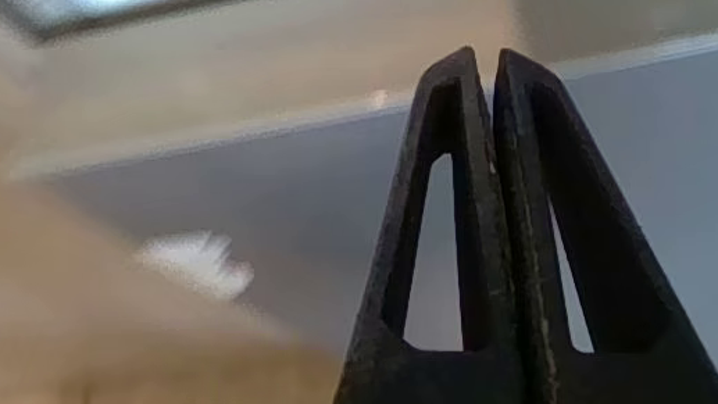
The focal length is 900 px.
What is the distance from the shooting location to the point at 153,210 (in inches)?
16.68

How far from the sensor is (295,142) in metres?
0.369

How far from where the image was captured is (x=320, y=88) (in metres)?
0.351

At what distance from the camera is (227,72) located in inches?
14.33

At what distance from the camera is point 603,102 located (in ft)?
1.133

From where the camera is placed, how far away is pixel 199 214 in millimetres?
430

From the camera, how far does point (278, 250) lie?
1.565 feet

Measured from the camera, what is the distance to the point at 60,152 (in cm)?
37.6

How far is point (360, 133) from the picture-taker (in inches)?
14.25
